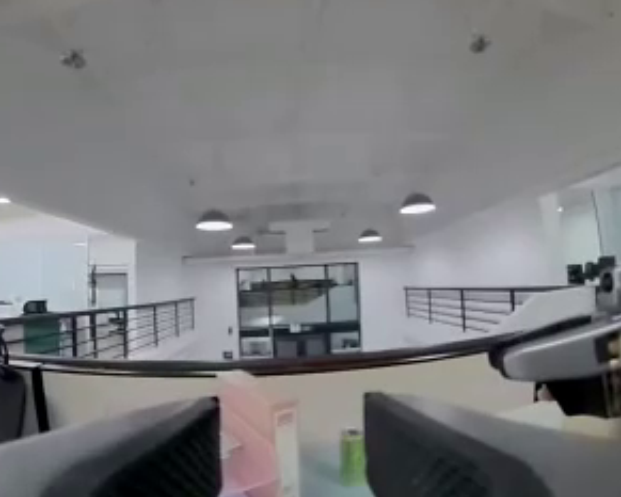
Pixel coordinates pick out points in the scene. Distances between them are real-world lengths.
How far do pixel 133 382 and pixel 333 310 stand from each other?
6.23 metres

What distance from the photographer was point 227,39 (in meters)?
2.56

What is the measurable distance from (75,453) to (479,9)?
341.6 centimetres

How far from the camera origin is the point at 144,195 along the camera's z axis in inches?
189.80

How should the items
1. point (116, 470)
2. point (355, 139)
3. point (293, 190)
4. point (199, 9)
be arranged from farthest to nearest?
point (293, 190) → point (355, 139) → point (199, 9) → point (116, 470)

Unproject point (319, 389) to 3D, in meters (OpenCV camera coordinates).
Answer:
(0.030, 0.440, 0.956)

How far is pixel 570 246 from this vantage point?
4062 millimetres

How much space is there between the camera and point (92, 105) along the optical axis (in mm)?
3020

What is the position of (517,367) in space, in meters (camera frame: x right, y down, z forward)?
(0.151, 0.087, 0.206)

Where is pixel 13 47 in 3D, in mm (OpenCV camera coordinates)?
(-2538, -1746, 1834)

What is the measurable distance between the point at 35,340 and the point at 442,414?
12.665ft

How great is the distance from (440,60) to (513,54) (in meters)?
0.76

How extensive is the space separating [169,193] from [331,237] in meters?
3.69

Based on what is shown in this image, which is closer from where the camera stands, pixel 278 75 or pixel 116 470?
pixel 116 470

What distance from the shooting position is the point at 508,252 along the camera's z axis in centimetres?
466.4

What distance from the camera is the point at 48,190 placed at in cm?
276.5

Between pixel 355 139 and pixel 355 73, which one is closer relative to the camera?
pixel 355 73

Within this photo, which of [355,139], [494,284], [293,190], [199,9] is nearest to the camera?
[199,9]

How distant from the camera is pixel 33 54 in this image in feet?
6.74

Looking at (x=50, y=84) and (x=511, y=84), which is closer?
(x=50, y=84)

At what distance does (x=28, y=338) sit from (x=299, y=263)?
550.7 centimetres

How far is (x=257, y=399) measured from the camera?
0.52m

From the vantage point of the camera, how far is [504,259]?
15.527 ft
